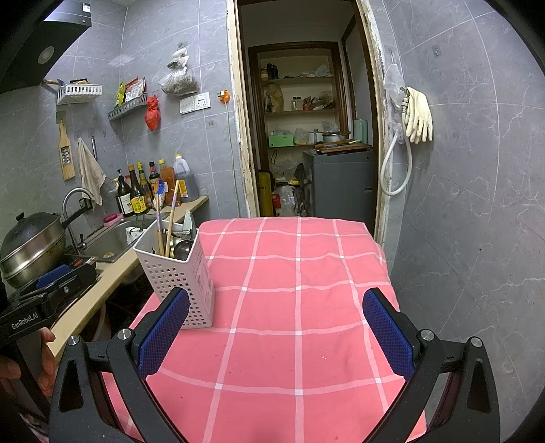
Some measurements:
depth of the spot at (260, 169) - 216.4 cm
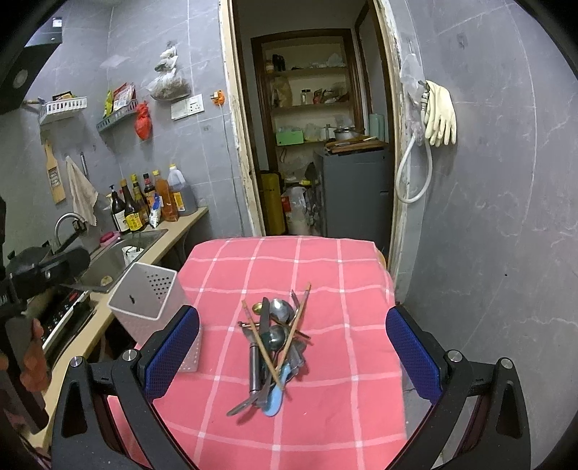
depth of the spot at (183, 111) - 80.2 cm
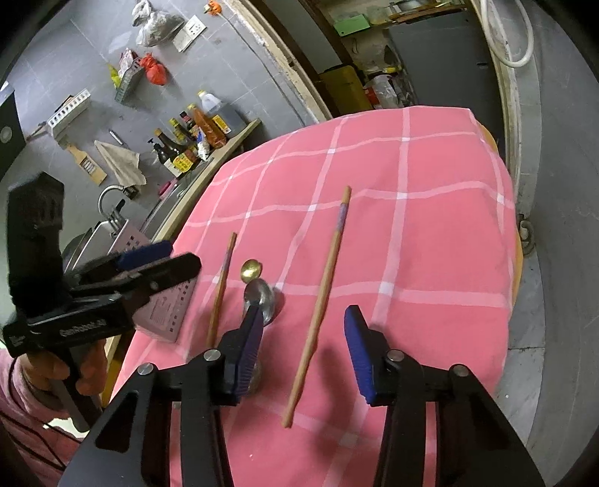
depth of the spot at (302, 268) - 20.5 cm
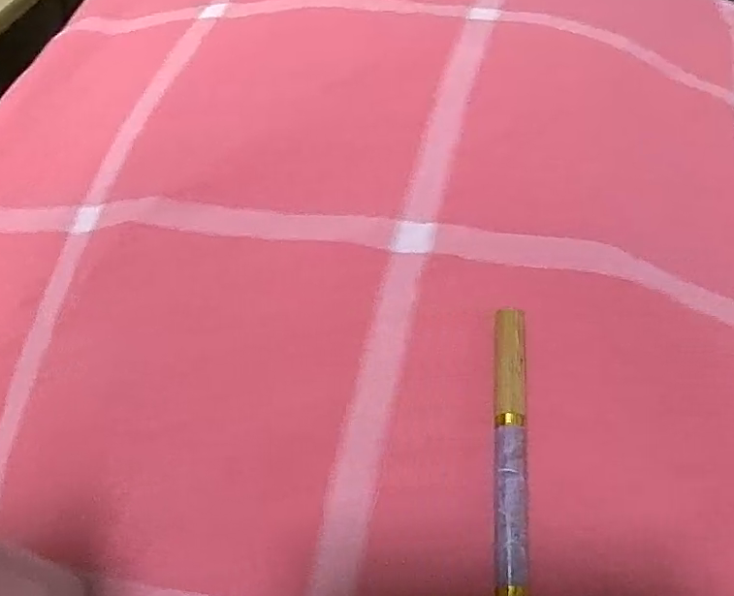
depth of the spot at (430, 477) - 12.6 cm
